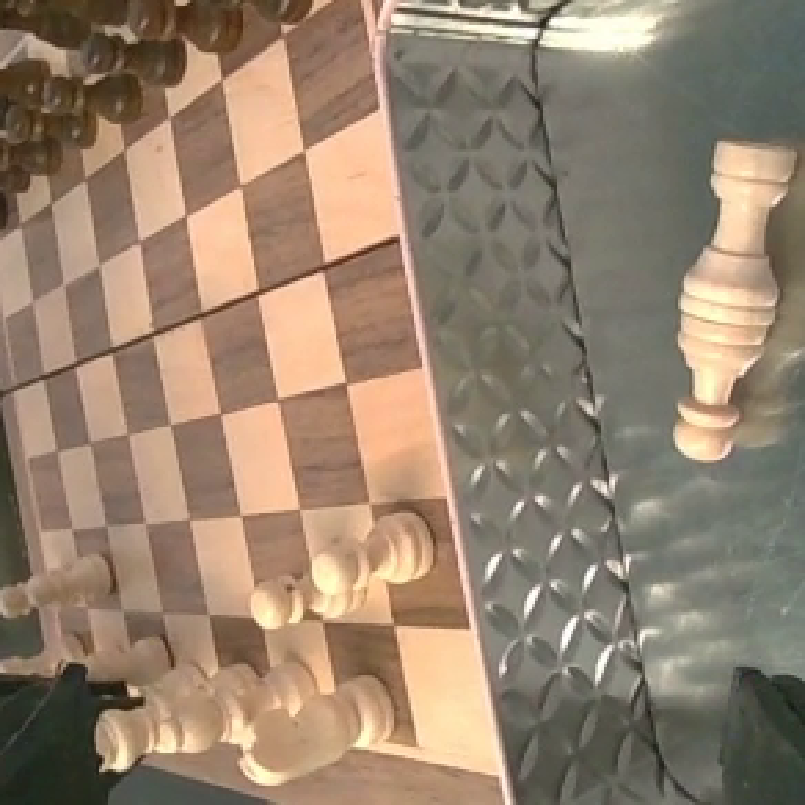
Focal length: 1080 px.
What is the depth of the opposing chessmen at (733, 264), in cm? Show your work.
Real span ~ 5.8 cm
Edge pixels: (705, 462), (751, 143)
Span in pixels = sqrt((751 - 705)**2 + (462 - 143)**2) = 322 px
Distance = focal length * real span / span in pixels = 1080 * 5.8 / 322 = 19.5 cm
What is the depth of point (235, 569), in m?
0.314
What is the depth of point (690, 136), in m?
0.206
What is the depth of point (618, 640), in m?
0.226
